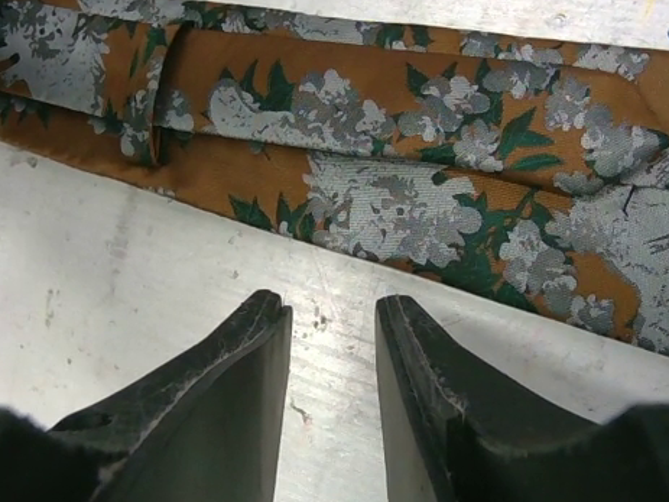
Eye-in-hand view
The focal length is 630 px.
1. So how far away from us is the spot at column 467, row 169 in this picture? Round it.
0.17 m
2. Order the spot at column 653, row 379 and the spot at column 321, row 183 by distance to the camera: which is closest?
the spot at column 653, row 379
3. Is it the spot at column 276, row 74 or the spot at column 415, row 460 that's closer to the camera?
the spot at column 415, row 460
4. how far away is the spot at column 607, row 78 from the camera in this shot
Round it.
0.16 m
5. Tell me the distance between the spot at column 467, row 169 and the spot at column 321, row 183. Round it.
0.04 m
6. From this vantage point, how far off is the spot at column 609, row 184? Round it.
0.16 m
